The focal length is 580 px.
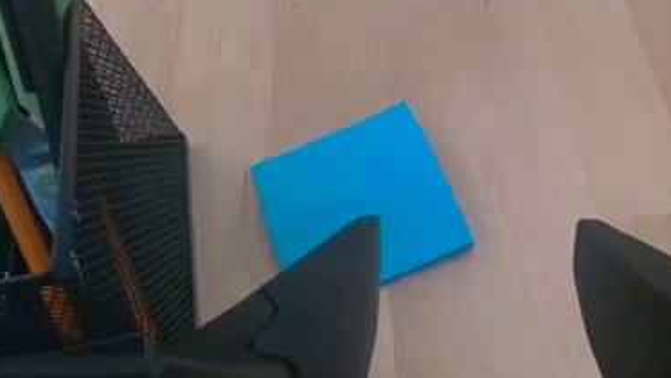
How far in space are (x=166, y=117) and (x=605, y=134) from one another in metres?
0.198

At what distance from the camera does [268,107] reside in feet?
0.943

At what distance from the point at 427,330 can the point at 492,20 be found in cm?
16.6

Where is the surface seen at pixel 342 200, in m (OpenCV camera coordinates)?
(0.004, 0.005, 0.249)

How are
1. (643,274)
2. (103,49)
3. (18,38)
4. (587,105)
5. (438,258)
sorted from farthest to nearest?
1. (587,105)
2. (438,258)
3. (103,49)
4. (18,38)
5. (643,274)

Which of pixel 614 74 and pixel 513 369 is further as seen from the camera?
pixel 614 74

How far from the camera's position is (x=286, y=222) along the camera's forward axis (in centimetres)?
24.9

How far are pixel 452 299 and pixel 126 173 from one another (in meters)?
0.130

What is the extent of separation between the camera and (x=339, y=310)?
0.259 ft

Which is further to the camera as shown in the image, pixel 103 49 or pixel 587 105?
pixel 587 105

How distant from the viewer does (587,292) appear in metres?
0.094

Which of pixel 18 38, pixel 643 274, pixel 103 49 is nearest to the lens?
pixel 643 274

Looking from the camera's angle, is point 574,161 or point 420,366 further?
point 574,161

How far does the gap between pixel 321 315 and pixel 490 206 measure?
0.187 meters

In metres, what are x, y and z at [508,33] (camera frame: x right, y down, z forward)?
(0.090, -0.081, 0.289)

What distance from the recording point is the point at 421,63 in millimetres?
287

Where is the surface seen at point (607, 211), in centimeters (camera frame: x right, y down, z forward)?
(11.8, 1.0, 23.7)

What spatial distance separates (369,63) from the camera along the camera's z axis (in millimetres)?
292

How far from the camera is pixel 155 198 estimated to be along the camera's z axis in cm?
23.5

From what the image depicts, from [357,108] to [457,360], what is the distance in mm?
126

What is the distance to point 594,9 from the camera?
0.289 meters

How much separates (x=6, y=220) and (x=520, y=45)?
0.769 feet

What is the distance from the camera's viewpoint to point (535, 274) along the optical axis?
0.230 meters
